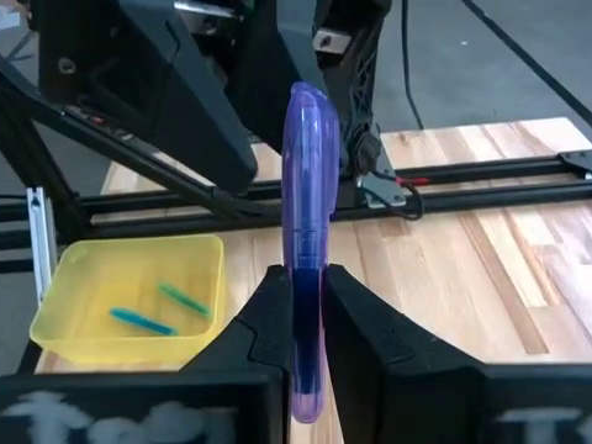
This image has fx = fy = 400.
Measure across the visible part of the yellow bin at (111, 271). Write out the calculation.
True span ≈ 13.9 cm
Edges: (128, 239), (128, 363)
Span in pixels = 363 - 239 = 124 px
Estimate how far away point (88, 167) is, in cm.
202.1
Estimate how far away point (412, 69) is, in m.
2.479
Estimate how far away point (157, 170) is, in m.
0.471
